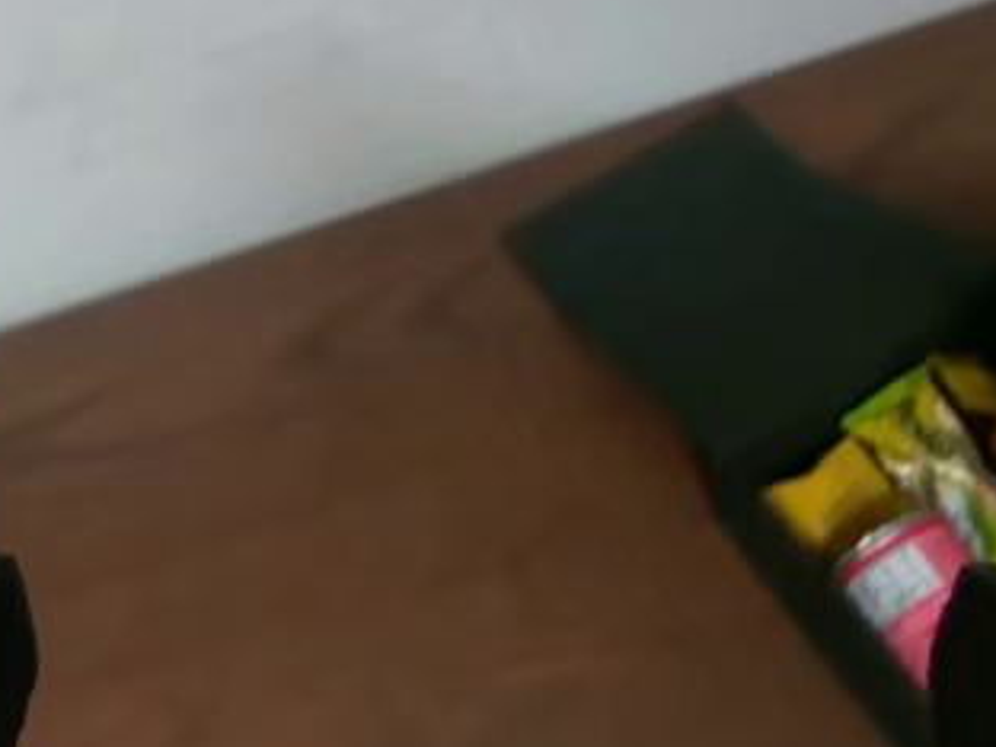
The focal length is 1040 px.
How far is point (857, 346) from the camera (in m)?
0.54
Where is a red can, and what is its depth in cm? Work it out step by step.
Pixel: (901, 566)
Opposite edges: (876, 626), (968, 553)
Apparent size = √((968 − 876)² + (626 − 553)²) = 117 px
Real size ≈ 5.5 cm
Depth = focal length × real size / apparent size = 1040 × 5.5 / 117 = 48.9 cm
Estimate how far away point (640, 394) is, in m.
0.63
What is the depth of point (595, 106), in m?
0.77
